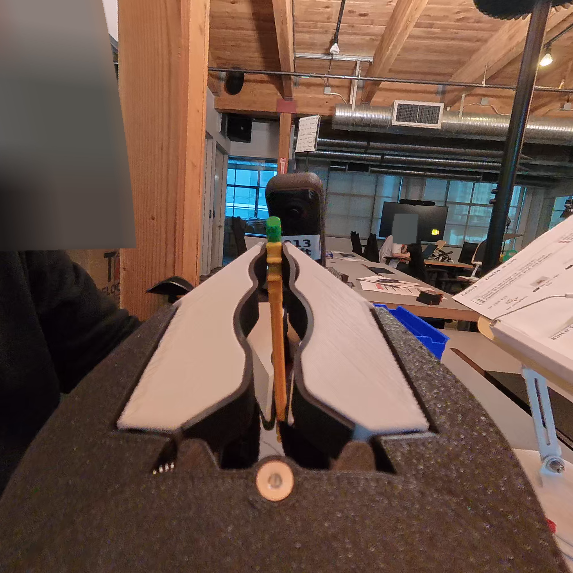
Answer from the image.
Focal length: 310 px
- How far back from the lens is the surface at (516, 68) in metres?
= 4.19
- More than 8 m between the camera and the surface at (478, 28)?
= No
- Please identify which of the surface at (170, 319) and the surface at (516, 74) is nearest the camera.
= surface at (170, 319)
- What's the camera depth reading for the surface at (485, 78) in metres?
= 4.03
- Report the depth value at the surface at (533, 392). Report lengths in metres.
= 0.37
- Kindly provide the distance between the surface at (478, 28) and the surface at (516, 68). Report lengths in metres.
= 1.03
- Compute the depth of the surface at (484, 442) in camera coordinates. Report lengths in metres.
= 0.06
